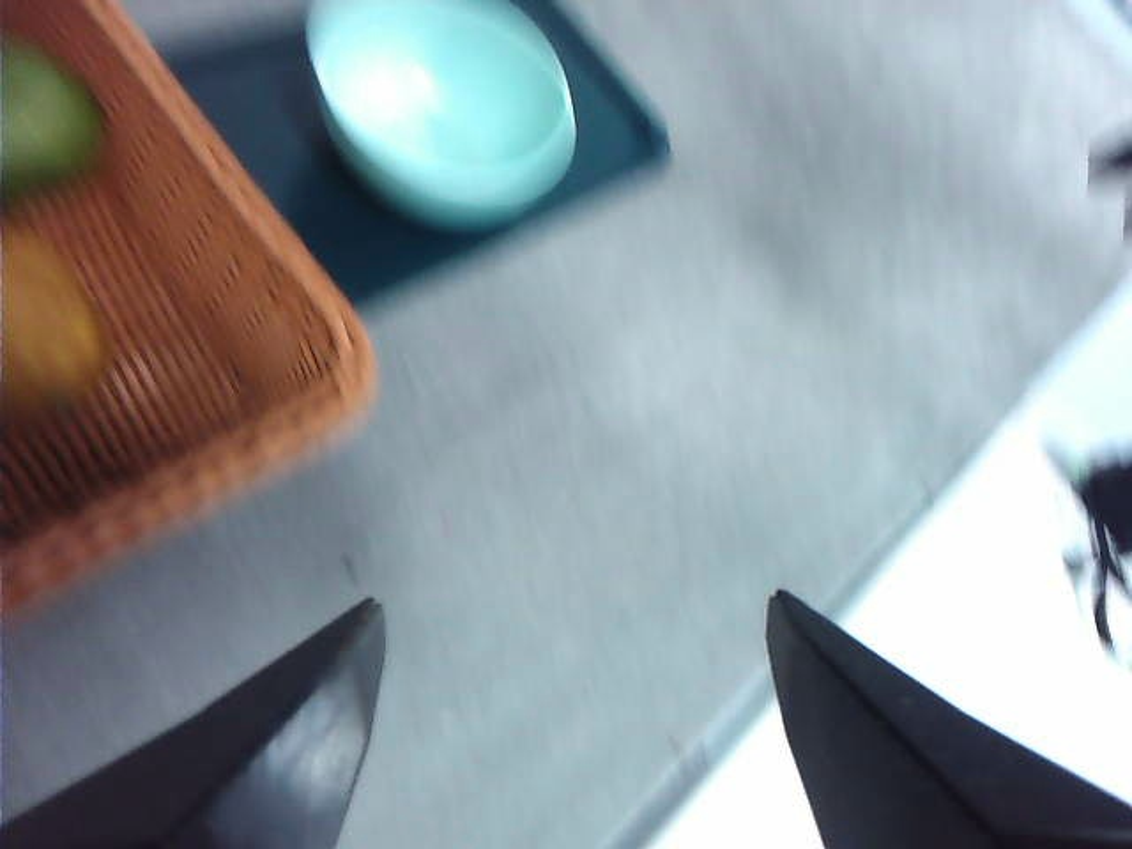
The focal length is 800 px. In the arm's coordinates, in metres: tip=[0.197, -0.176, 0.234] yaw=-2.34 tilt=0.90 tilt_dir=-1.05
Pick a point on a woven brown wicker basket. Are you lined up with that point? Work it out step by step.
Woven brown wicker basket: pixel (241, 363)
Spot straight below the gripper: (394, 762)
Error right in the picture ≈ -0.080 m
Error up in the picture ≈ 0.143 m
Picture right, in the arm's axes = (cos(yaw), sin(yaw)) = (cos(-2.34), sin(-2.34)) = (-0.696, -0.718)
Picture up, in the arm's axes = (-sin(yaw), cos(yaw)) = (0.718, -0.696)
Move = error right × picture right + error up × picture up = -0.080 × (-0.696, -0.718) + 0.143 × (0.718, -0.696) = (0.158, -0.042) m
Goal = tip + move = (0.197, -0.176) + (0.158, -0.042) = (0.355, -0.218) m
Length of the move = √(0.158² + (-0.042)²) = 0.163 m
Lined up (within 0.02 m)? 0.163 ≥ 0.02, so no
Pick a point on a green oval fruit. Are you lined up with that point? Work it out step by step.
Green oval fruit: pixel (53, 119)
Spot straight below the gripper: (394, 762)
Error right in the picture ≈ -0.153 m
Error up in the picture ≈ 0.203 m
Picture right, in the arm's axes = (cos(yaw), sin(yaw)) = (cos(-2.34), sin(-2.34)) = (-0.696, -0.718)
Picture up, in the arm's axes = (-sin(yaw), cos(yaw)) = (0.718, -0.696)
Move = error right × picture right + error up × picture up = -0.153 × (-0.696, -0.718) + 0.203 × (0.718, -0.696) = (0.252, -0.031) m
Goal = tip + move = (0.197, -0.176) + (0.252, -0.031) = (0.449, -0.207) m
Length of the move = √(0.252² + (-0.031)²) = 0.254 m
Lined up (within 0.02 m)? 0.254 ≥ 0.02, so no
